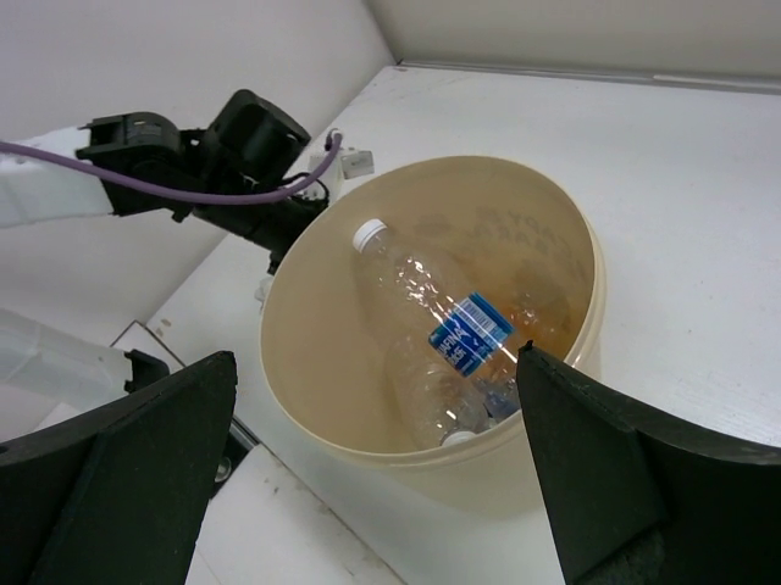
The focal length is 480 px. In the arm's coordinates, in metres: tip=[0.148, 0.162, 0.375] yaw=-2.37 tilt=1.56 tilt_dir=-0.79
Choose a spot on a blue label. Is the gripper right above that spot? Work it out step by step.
Blue label: at (472, 332)
Spot straight below the gripper: (549, 561)
Error right in the image ~ -0.005 m
Error up in the image ~ 0.123 m
Image right, in the arm's axes = (cos(yaw), sin(yaw)) = (cos(-2.37), sin(-2.37)) = (-0.717, -0.697)
Image up, in the arm's axes = (-sin(yaw), cos(yaw)) = (0.697, -0.717)
Move = error right * image right + error up * image up = -0.005 * (-0.717, -0.697) + 0.123 * (0.697, -0.717) = (0.089, -0.085) m
Goal = tip + move = (0.148, 0.162) + (0.089, -0.085) = (0.237, 0.077) m
Distance to move = sqrt(0.089**2 + (-0.085)**2) = 0.123 m
Lined up (within 0.02 m)? 0.123 >= 0.02, so no
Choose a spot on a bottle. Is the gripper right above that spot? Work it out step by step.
Bottle: at (416, 291)
Spot straight below the gripper: (549, 561)
Error right in the image ~ -0.043 m
Error up in the image ~ 0.166 m
Image right, in the arm's axes = (cos(yaw), sin(yaw)) = (cos(-2.37), sin(-2.37)) = (-0.717, -0.697)
Image up, in the arm's axes = (-sin(yaw), cos(yaw)) = (0.697, -0.717)
Move = error right * image right + error up * image up = -0.043 * (-0.717, -0.697) + 0.166 * (0.697, -0.717) = (0.147, -0.089) m
Goal = tip + move = (0.148, 0.162) + (0.147, -0.089) = (0.295, 0.073) m
Distance to move = sqrt(0.147**2 + (-0.089)**2) = 0.172 m
Lined up (within 0.02 m)? 0.172 >= 0.02, so no
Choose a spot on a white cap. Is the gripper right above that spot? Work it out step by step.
White cap: at (372, 226)
Spot straight below the gripper: (549, 561)
Error right in the image ~ -0.067 m
Error up in the image ~ 0.220 m
Image right, in the arm's axes = (cos(yaw), sin(yaw)) = (cos(-2.37), sin(-2.37)) = (-0.717, -0.697)
Image up, in the arm's axes = (-sin(yaw), cos(yaw)) = (0.697, -0.717)
Move = error right * image right + error up * image up = -0.067 * (-0.717, -0.697) + 0.220 * (0.697, -0.717) = (0.201, -0.111) m
Goal = tip + move = (0.148, 0.162) + (0.201, -0.111) = (0.349, 0.051) m
Distance to move = sqrt(0.201**2 + (-0.111)**2) = 0.230 m
Lined up (within 0.02 m)? 0.230 >= 0.02, so no
